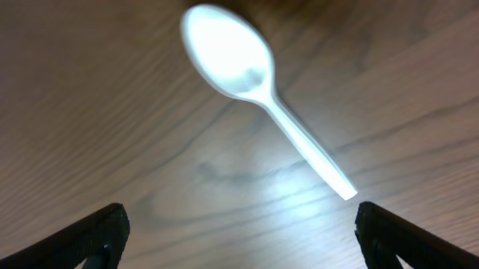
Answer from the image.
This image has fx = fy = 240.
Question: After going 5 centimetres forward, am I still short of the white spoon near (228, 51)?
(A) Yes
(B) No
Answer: A

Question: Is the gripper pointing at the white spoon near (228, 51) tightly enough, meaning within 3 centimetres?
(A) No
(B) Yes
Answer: A

